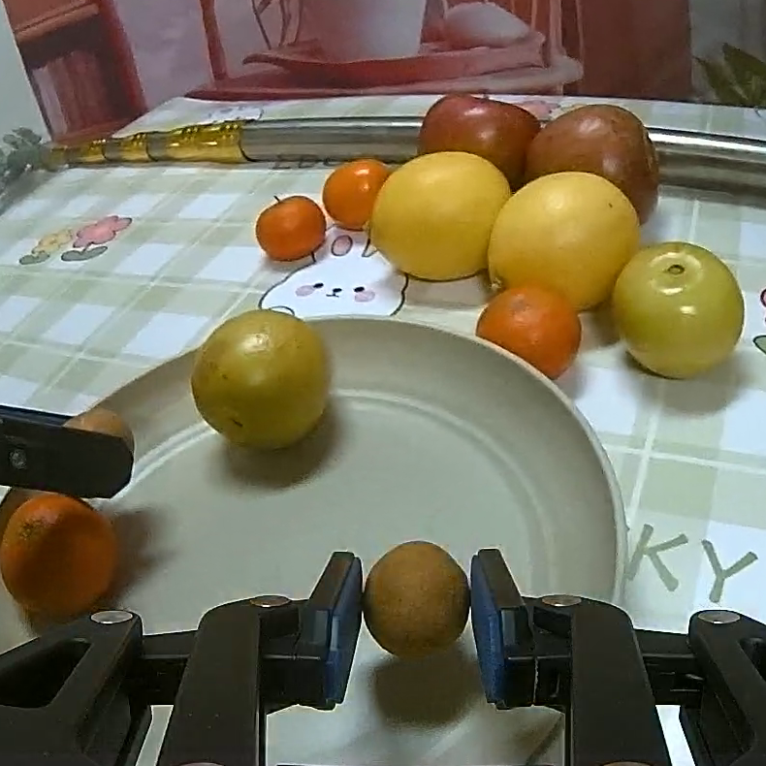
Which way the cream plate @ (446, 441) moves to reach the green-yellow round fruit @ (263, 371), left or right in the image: left.
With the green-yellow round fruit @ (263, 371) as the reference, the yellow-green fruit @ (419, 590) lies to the right in the picture.
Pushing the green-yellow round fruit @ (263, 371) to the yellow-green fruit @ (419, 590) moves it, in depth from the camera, closer
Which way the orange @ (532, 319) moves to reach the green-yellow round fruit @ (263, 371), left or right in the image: left.
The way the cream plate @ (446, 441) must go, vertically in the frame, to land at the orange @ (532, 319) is up.
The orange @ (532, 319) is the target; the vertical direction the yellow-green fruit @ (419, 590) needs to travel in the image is up.
